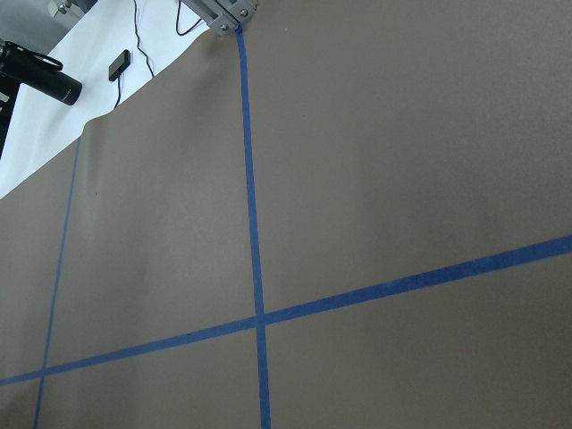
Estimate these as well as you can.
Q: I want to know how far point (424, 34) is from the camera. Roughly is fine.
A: Roughly 347 mm.
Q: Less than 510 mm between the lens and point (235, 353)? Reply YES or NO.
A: YES.
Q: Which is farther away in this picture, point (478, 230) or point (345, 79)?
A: Point (345, 79).
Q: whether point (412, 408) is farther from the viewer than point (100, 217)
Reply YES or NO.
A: NO.
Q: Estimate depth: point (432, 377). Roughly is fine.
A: Roughly 265 mm.
